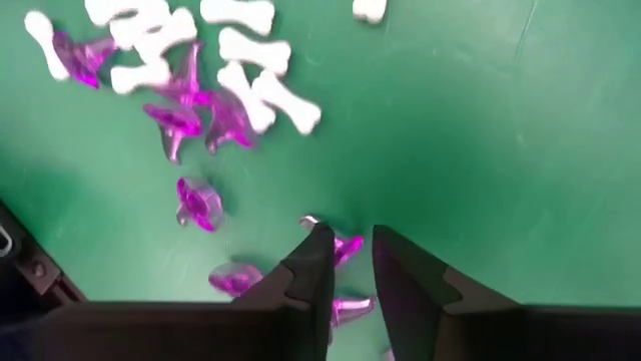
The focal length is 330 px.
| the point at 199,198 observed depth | 4.9 inches |
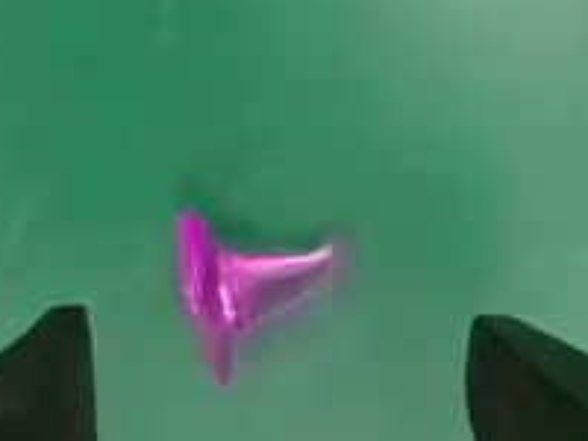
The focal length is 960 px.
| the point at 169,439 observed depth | 5.4 inches |
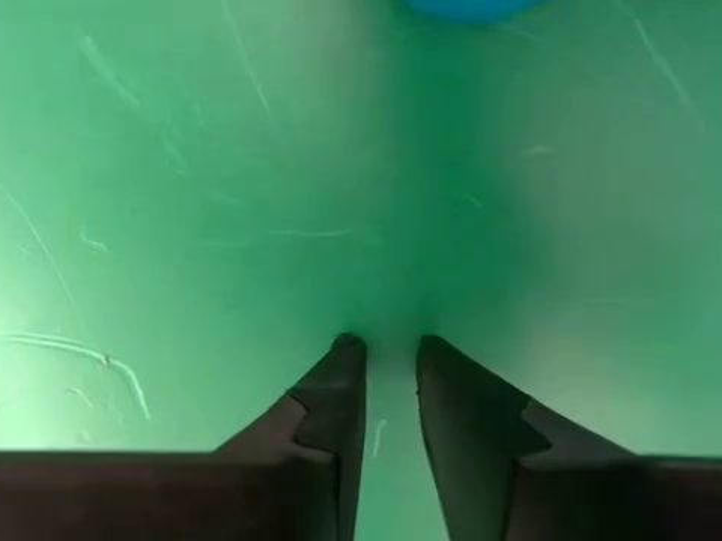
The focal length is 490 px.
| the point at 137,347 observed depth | 4.4 inches |
